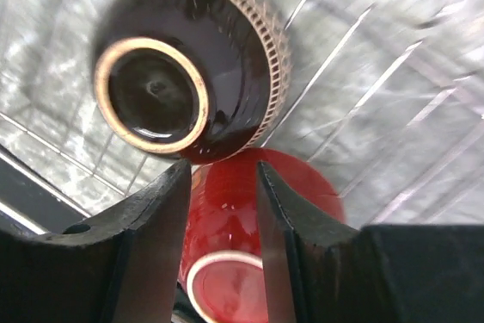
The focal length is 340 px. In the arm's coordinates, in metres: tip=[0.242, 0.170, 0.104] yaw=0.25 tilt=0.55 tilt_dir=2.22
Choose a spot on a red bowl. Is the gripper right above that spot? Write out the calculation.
Red bowl: at (222, 282)
Where the gripper would land: (234, 145)
Error right in the image ~ -0.003 m
Error up in the image ~ -0.071 m
Image right, in the arm's axes = (cos(yaw), sin(yaw)) = (cos(0.25), sin(0.25)) = (0.969, 0.247)
Image up, in the arm's axes = (-sin(yaw), cos(yaw)) = (-0.247, 0.969)
Move = error right * image right + error up * image up = -0.003 * (0.969, 0.247) + (-0.071) * (-0.247, 0.969) = (0.015, -0.070) m
New position = tip + move = (0.242, 0.170) + (0.015, -0.070) = (0.257, 0.100) m
Length of the move = sqrt(0.015**2 + (-0.070)**2) = 0.072 m
Lined up (within 0.02 m)? 0.072 >= 0.02, so no
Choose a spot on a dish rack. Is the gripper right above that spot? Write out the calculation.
Dish rack: at (382, 62)
Where the gripper would land: (234, 145)
Error right in the image ~ 0.075 m
Error up in the image ~ 0.032 m
Image right, in the arm's axes = (cos(yaw), sin(yaw)) = (cos(0.25), sin(0.25)) = (0.969, 0.247)
Image up, in the arm's axes = (-sin(yaw), cos(yaw)) = (-0.247, 0.969)
Move = error right * image right + error up * image up = 0.075 * (0.969, 0.247) + 0.032 * (-0.247, 0.969) = (0.065, 0.050) m
New position = tip + move = (0.242, 0.170) + (0.065, 0.050) = (0.307, 0.220) m
Length of the move = sqrt(0.065**2 + 0.050**2) = 0.082 m
Lined up (within 0.02 m)? 0.082 >= 0.02, so no
